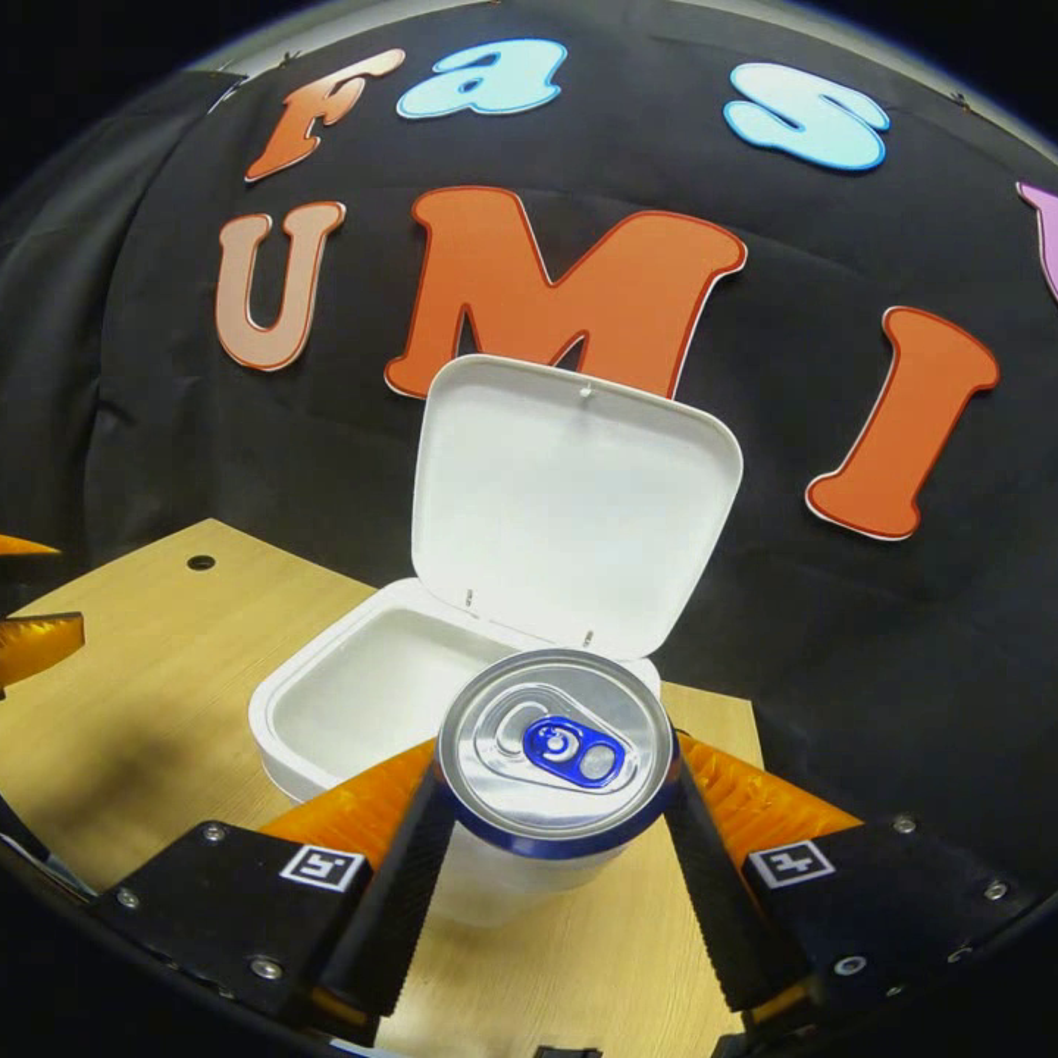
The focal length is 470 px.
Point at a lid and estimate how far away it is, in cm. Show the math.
Pixel: (578, 472)
Edge pixels: (418, 467), (713, 548)
Span in pixels = sqrt((713 - 418)**2 + (548 - 467)**2) = 306 px
True span ~ 18.0 cm
Depth = focal length * true span / span in pixels = 470 * 18.0 / 306 = 27.6 cm
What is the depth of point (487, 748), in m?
0.116
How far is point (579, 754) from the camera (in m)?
0.115
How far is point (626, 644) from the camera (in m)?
0.293
